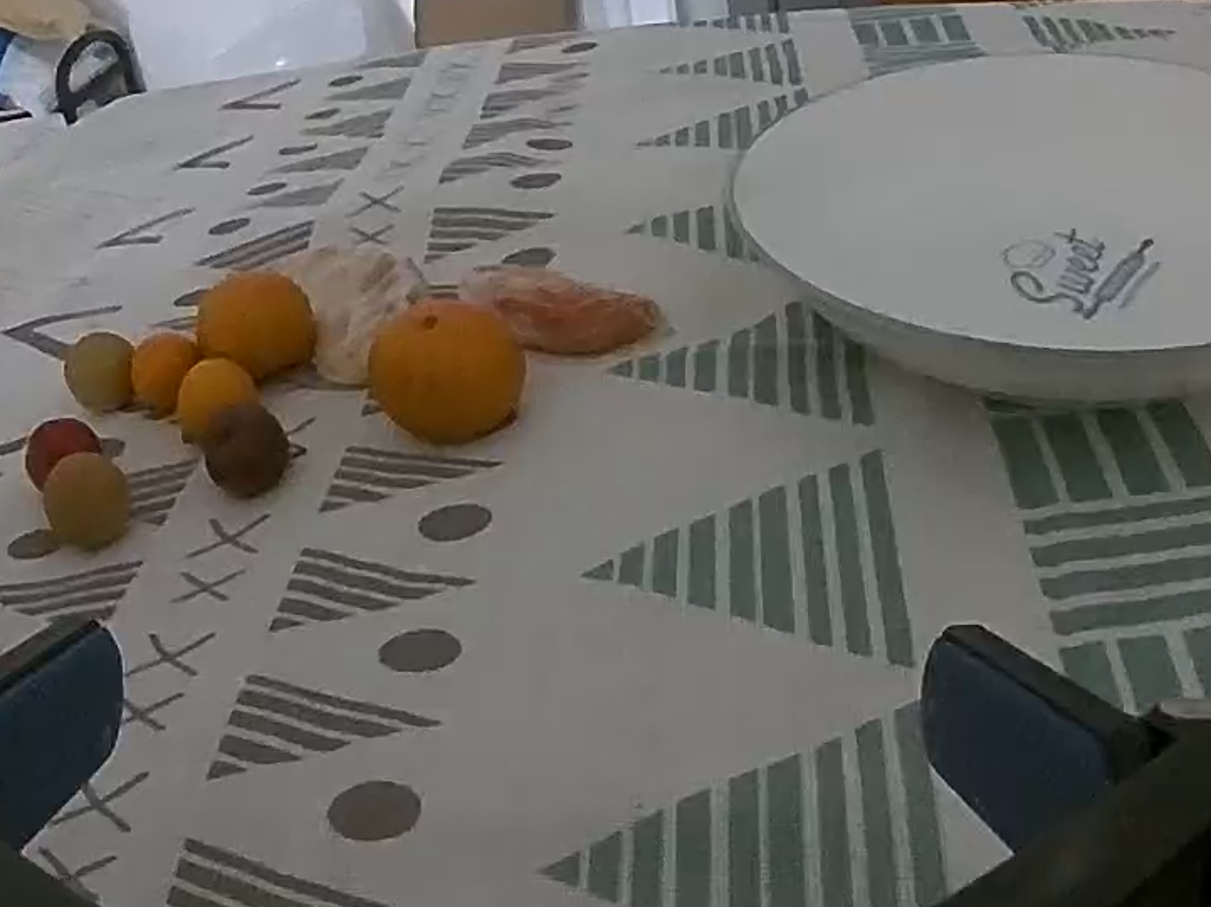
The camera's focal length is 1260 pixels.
In this shot, the vertical image direction of the brown fruit located at (91, 506) with respect to the white plate located at (1025, 225) is down.
In the photo, the orange located at (445, 368) appears, relative to the brown fruit located at (91, 506), more to the right.
Which way the white plate located at (1025, 225) moves to reach the orange located at (445, 368), left or right in the image: left.
Along the image's vertical axis, the orange located at (445, 368) is displaced from the white plate located at (1025, 225) in this direction: down.
